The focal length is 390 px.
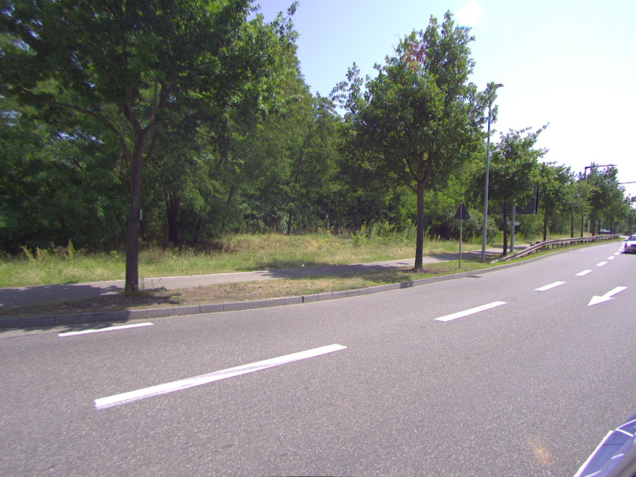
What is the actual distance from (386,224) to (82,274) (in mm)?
20726

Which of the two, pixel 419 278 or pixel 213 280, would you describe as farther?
pixel 419 278

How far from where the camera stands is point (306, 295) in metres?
9.64

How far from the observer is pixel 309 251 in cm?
2017

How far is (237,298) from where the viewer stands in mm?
8834

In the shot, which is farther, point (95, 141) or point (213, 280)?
point (95, 141)

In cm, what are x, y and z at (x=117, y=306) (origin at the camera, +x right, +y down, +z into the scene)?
(-391, 128, 764)

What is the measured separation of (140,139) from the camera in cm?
830

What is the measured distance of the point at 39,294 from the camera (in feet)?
29.6

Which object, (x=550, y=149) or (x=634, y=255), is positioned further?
(x=634, y=255)

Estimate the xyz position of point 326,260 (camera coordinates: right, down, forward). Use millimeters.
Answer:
(388, 919, 17381)

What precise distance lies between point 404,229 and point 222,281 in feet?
74.2

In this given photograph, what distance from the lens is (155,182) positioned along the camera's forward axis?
17293mm

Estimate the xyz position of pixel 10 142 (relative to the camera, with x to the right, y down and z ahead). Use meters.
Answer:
(-11.95, -3.60, 15.11)

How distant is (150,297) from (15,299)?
304cm

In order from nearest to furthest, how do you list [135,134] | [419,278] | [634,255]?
[135,134] < [419,278] < [634,255]

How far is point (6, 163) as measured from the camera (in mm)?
14783

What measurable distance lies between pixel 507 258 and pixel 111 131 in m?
19.7

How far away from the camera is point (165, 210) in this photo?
20288 mm

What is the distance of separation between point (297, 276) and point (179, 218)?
10.3 metres

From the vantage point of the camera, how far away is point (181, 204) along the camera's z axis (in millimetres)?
20289

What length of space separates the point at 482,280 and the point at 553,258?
43.7ft

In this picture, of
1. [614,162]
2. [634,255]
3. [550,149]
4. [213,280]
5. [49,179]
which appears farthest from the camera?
[614,162]
